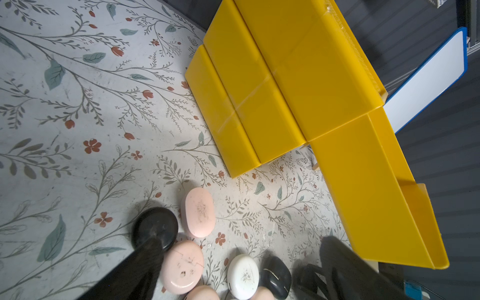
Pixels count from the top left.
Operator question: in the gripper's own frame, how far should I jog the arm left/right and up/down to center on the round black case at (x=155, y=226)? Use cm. left by 9.2 centimeters, then down by 6.6 centimeters
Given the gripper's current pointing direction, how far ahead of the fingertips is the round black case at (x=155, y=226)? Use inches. 2.7 inches
